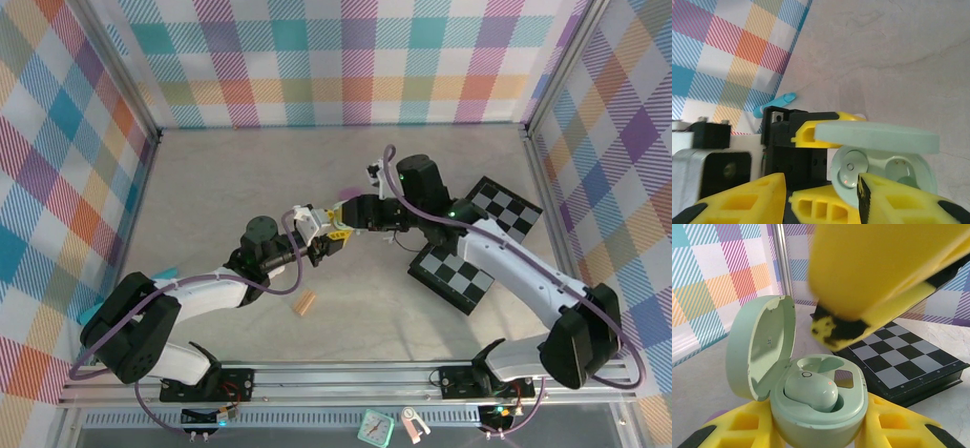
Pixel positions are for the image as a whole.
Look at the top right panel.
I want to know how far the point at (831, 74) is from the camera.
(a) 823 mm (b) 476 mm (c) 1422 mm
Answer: (b) 476 mm
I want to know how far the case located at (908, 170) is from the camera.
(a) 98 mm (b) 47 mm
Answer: (a) 98 mm
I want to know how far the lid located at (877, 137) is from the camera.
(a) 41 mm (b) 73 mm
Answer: (b) 73 mm
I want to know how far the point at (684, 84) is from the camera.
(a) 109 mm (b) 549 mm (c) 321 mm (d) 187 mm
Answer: (b) 549 mm
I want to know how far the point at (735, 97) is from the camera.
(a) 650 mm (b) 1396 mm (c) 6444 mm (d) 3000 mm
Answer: (a) 650 mm
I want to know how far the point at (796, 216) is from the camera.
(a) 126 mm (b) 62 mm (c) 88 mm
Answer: (a) 126 mm
